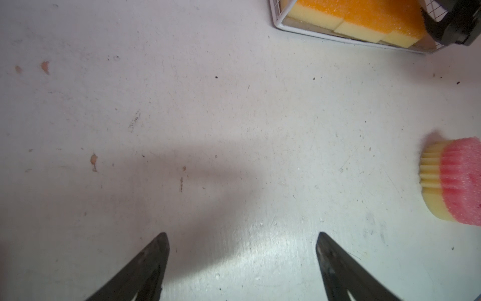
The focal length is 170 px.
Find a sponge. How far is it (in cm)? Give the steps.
Position in the image: (323, 13)
Opposite edges: (287, 15), (344, 15)
Size in pixels = 344 - 287 = 57 px
True size ~ 5.9 cm
Distance = focal length * true size / size in pixels = 170 * 5.9 / 57 = 17.6 cm
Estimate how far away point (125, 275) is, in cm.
6.5
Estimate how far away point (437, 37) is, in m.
0.223
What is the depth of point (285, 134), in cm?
16.4
